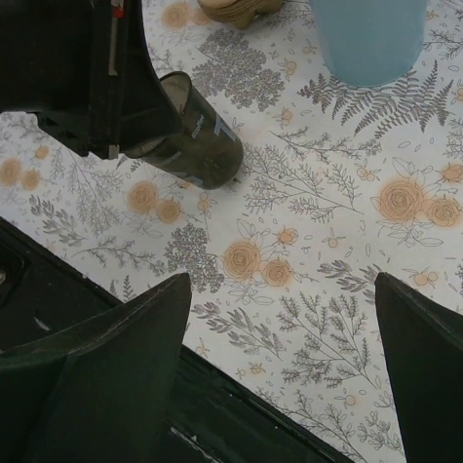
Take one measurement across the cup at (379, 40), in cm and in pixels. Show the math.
Physical size ≈ 10.0 cm
Edge pixels: (319, 40), (422, 40)
Size in the image = 422 - 319 = 103 px
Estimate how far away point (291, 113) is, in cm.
41.7
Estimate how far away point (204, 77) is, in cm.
45.5
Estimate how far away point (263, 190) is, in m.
0.410
